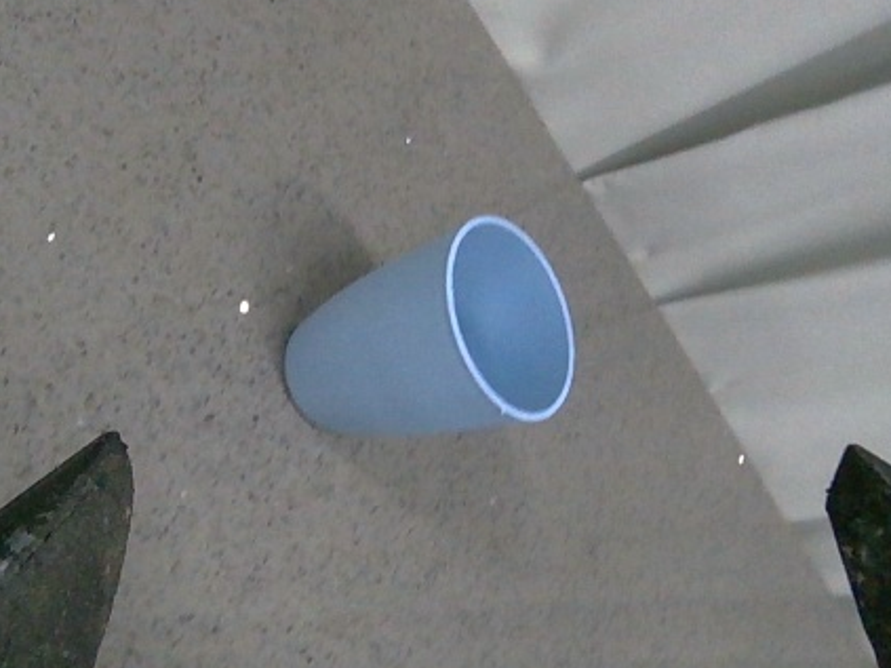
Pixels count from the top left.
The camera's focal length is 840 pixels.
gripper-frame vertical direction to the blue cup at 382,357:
down
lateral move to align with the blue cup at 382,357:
1.6 centimeters to the left
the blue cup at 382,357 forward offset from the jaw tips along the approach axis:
18.3 centimeters
